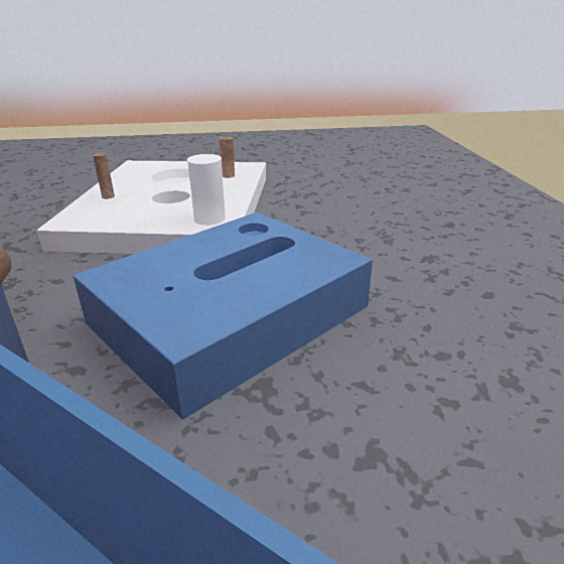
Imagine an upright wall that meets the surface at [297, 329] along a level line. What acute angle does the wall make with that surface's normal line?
90°
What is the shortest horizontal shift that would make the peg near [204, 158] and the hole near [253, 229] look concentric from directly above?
65mm
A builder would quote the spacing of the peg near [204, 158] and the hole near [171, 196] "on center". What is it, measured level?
64mm
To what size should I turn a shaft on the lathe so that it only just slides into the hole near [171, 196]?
33mm
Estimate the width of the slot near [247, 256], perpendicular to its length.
19mm
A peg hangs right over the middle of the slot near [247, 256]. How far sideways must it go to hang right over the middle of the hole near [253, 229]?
39mm
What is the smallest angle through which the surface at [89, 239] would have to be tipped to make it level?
90°
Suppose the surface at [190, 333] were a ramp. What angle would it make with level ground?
0°
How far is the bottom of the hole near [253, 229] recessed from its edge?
6mm
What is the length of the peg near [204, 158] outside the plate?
46mm
